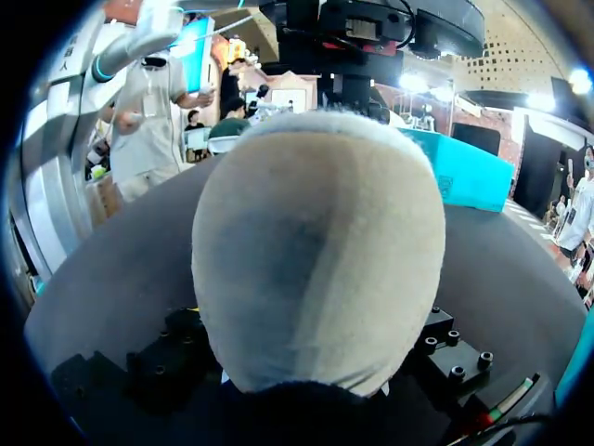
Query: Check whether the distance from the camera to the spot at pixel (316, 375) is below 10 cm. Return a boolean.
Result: true
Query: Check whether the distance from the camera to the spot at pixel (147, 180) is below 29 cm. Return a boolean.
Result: false
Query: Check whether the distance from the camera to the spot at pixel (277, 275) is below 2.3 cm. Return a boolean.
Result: false
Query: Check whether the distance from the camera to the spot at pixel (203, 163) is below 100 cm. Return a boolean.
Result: true
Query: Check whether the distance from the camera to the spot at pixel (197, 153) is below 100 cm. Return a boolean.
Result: false
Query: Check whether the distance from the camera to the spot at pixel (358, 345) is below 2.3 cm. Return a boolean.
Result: false
